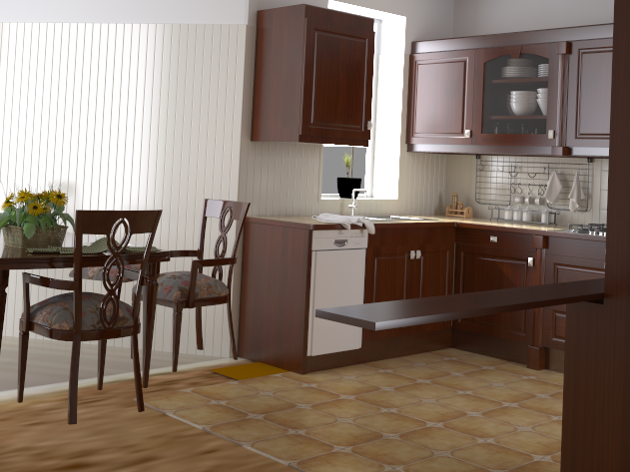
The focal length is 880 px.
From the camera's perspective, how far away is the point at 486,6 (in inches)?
241

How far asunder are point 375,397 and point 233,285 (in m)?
1.21

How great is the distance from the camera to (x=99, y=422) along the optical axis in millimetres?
3953

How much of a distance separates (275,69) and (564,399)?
295 cm

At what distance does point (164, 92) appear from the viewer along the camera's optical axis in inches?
208

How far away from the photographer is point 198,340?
14.7 feet

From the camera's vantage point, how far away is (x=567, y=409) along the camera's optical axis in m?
2.66

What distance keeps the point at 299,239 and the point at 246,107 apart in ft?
2.93

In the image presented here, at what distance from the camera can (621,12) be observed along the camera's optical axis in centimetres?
247

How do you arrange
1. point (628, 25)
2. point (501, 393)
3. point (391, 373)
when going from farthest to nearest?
point (391, 373), point (501, 393), point (628, 25)

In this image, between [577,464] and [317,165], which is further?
[317,165]

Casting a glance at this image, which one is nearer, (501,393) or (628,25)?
(628,25)

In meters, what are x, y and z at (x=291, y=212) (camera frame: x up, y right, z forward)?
(0.15, -0.15, 5.49)

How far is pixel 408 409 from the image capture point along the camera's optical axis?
4264 millimetres

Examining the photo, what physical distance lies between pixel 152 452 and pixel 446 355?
240 cm

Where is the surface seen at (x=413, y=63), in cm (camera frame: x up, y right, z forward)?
(120, 69, 604)

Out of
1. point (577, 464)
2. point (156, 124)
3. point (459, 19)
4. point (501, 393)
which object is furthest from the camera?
point (459, 19)

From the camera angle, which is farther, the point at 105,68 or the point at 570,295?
the point at 105,68

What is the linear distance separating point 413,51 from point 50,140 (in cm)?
248

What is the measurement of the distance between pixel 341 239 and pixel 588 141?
1551mm

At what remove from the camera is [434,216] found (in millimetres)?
6195

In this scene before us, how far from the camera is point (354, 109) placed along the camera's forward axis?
5.14 metres

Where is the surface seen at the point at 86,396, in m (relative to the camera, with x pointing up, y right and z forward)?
(-0.75, -1.07, 4.36)
